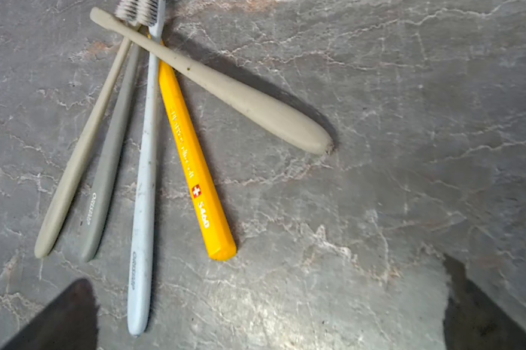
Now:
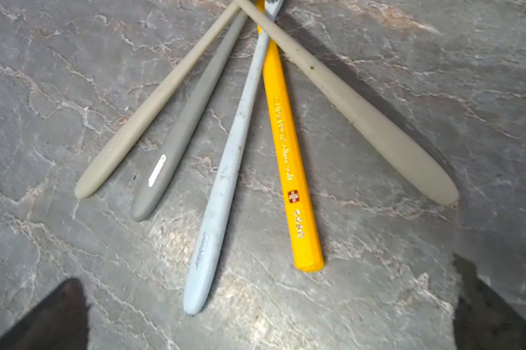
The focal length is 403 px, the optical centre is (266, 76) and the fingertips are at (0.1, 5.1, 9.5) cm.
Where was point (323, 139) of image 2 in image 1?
[219, 131]
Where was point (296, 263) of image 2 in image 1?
[210, 254]
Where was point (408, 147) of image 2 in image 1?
[281, 111]
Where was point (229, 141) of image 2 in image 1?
[140, 159]
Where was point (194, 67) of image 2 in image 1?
[108, 106]
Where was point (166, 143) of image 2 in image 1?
[96, 181]
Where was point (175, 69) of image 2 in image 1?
[92, 113]
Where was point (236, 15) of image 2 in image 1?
[129, 47]
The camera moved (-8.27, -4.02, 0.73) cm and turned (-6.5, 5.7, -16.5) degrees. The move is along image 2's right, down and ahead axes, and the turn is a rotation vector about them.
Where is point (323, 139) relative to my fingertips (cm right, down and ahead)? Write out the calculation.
In image 1: (219, 131)
Lens distortion: small
With the camera's turn undone = (219, 131) rotated by (6.5, -5.7, 16.5) degrees = (171, 65)
Shift in x = 171 − 323 = -152 px
Pixels from centre = 171 − 266 = -95 px
Depth = (focal length × move right − pixels from centre × move ahead) ÷ shift = (403 × (-8.27) − (-95) × 0.73) ÷ (-152) = (-3332.81 − (-69.35)) ÷ (-152) = -3263.46 ÷ (-152) = 21.5 cm
Right of the camera ≈ 3.0 cm
Down from the camera ≈ 3.1 cm
Offset = (right, down, depth) − fingertips = (3.0, 3.1, 21.5) − (0.1, 5.1, 9.5) = (2.9, -2.0, 12.0) cm
Between the fingers? no
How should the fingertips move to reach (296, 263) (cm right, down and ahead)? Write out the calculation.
In image 1: (210, 254)
Lens distortion: small
With the camera's turn undone = (210, 254) rotated by (6.5, -5.7, 16.5) degrees = (131, 178)
Shift in x = 131 − 296 = -165 px
Pixels from centre = 131 − 266 = -135 px
Depth = (focal length × move right − pixels from centre × move ahead) ÷ shift = (403 × (-8.27) − (-135) × 0.73) ÷ (-165) = (-3332.81 − (-98.55)) ÷ (-165) = -3234.26 ÷ (-165) = 19.6 cm
Right of the camera ≈ 1.4 cm
Down from the camera ≈ 8.5 cm
Offset = (right, down, depth) − fingertips = (1.4, 8.5, 19.6) − (0.1, 5.1, 9.5) = (1.3, 3.4, 10.1) cm
Between the fingers? no
